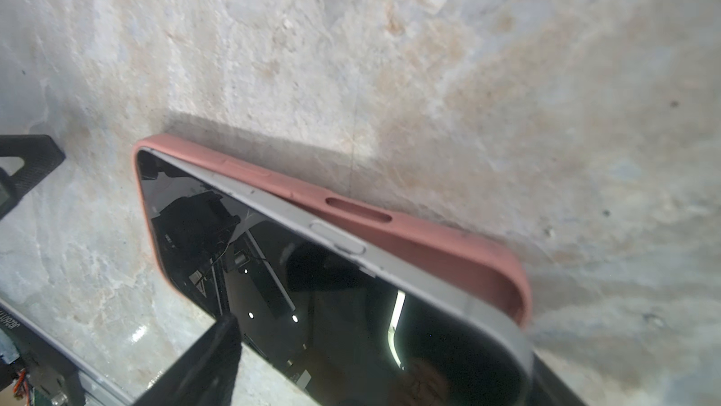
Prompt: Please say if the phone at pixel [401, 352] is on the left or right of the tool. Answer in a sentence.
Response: Horizontally, the phone at pixel [401, 352] is offset from the gripper to the right.

